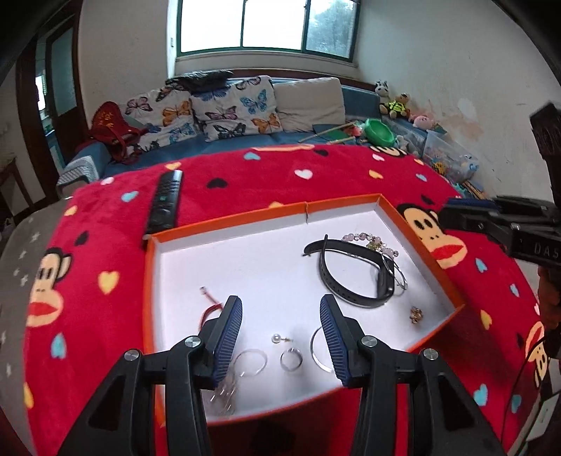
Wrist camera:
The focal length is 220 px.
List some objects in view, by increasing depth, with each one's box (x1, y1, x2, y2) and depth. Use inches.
1. black fitness band: [304, 235, 394, 308], 7.3 in
2. black remote control: [142, 170, 183, 241], 9.5 in
3. butterfly print pillow: [120, 83, 199, 154], 43.7 in
4. butterfly print pillow: [191, 75, 283, 141], 50.0 in
5. green plastic bowl: [364, 118, 396, 147], 52.0 in

